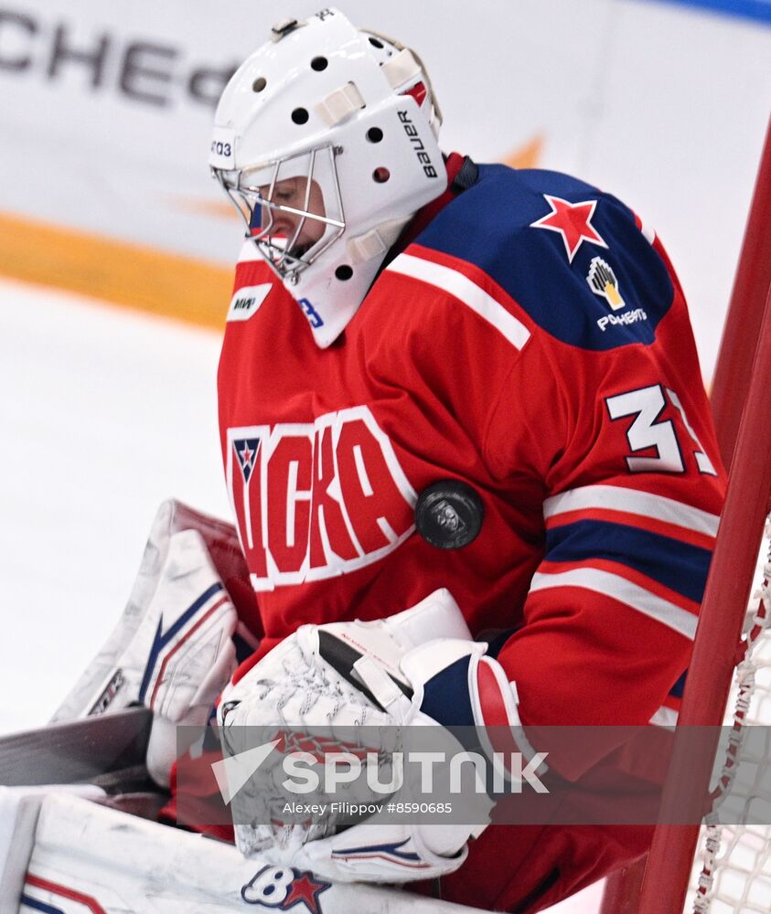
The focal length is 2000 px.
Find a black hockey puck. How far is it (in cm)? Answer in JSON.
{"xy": [449, 514], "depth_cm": 210.7}
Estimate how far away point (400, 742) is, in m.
1.98
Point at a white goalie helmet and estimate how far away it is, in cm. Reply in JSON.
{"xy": [327, 156], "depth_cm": 219.6}
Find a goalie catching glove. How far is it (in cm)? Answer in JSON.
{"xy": [350, 702], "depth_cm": 198.0}
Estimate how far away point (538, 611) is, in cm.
204.0
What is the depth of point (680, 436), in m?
2.04
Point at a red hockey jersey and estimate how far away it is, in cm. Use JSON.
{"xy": [509, 420], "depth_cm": 207.4}
